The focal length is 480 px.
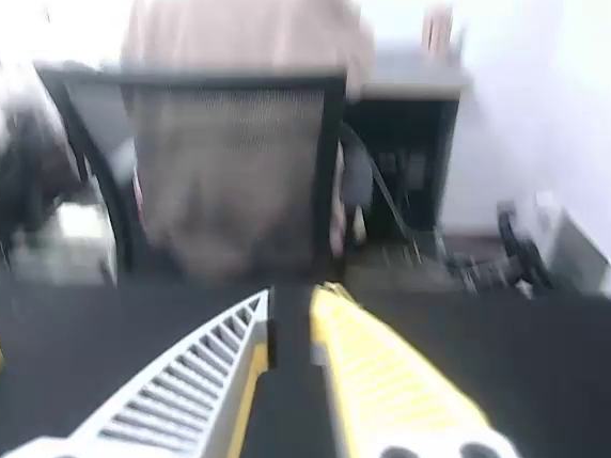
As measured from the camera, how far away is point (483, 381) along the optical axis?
19.45 inches

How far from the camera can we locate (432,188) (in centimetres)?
188.2

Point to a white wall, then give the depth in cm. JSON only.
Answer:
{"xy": [577, 93], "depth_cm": 164.3}

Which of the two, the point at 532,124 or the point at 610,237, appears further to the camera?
the point at 532,124

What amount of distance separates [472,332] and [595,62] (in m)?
1.365

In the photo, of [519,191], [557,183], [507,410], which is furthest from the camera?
[519,191]

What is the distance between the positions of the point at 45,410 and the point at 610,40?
1679mm

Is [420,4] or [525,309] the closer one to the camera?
[525,309]

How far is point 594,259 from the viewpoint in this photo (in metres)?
1.550

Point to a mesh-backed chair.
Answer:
(229, 168)

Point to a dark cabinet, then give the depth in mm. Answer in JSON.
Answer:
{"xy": [405, 168], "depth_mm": 1852}

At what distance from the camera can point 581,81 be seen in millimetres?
1608

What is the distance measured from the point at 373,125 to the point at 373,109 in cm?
5.9

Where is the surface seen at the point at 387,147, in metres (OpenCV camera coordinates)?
(0.305, -0.303, 1.812)

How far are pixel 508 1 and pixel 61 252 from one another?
1.792 m

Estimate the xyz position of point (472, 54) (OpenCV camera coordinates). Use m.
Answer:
(0.647, -0.674, 1.883)

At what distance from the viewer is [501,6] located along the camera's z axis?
1.786 meters

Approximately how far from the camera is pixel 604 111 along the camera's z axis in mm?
1501

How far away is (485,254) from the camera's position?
79.70 inches

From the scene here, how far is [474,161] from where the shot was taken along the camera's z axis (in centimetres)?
209.2
